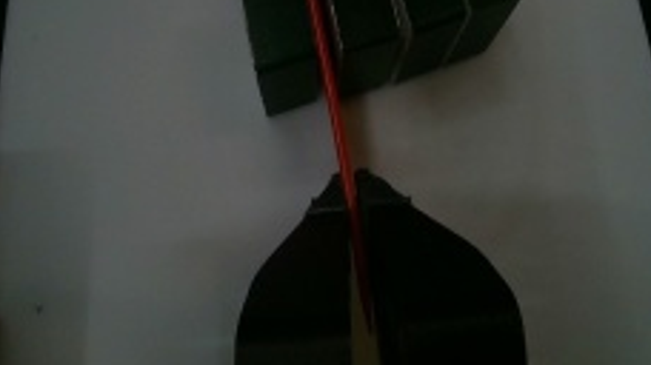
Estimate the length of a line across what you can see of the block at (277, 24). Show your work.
Real span ≈ 1.8 cm
Endpoints: (250, 30), (306, 18)
Span in the image = √((306 − 250)² + (30 − 18)²) = 57 px
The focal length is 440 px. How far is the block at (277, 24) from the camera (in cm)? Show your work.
Depth = focal length × real span ÷ span in the image = 440 × 1.8 ÷ 57 = 13.9 cm
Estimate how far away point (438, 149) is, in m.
0.168
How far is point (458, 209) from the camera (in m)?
0.163
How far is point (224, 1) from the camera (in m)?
0.174
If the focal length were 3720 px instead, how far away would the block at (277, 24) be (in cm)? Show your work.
Depth = focal length × real span ÷ span in the image = 3720 × 1.8 ÷ 57 = 117.5 cm
